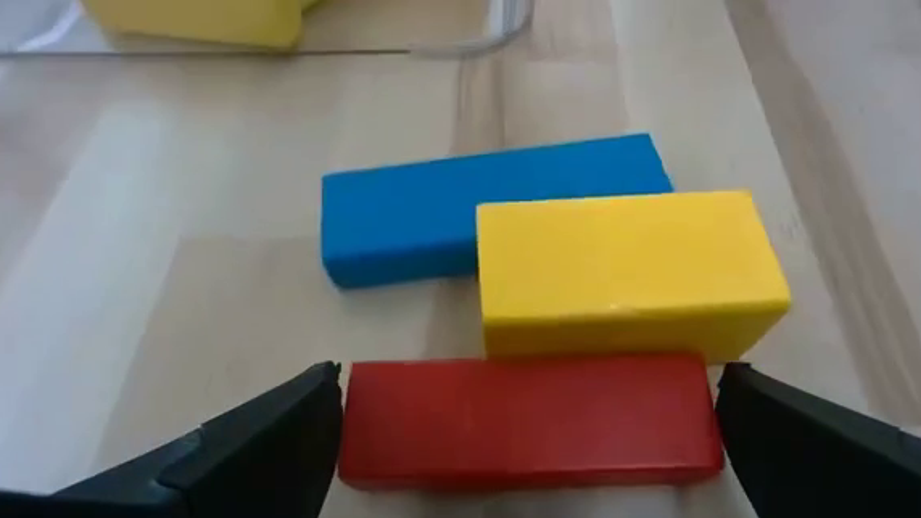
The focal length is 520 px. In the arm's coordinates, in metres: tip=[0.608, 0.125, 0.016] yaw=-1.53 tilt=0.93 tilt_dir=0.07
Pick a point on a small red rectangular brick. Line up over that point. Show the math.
Small red rectangular brick: at (528, 422)
Spot straight below the gripper: (534, 385)
Offset right in the image ≈ -0.001 m
Offset up in the image ≈ -0.008 m
Image right, in the arm's axes = (cos(yaw), sin(yaw)) = (cos(-1.53), sin(-1.53)) = (0.041, -0.999)
Image up, in the arm's axes = (-sin(yaw), cos(yaw)) = (0.999, 0.041)
Move = offset right * image right + offset up * image up = -0.001 * (0.041, -0.999) + (-0.008) * (0.999, 0.041) = (-0.008, 0.001) m
New position = tip + move = (0.608, 0.125) + (-0.008, 0.001) = (0.600, 0.126) m
Length of the move = sqrt((-0.008)^2 + 0.001^2) = 0.008 m
Lined up before moving (within 0.02 m)? 0.008 < 0.02, so yes
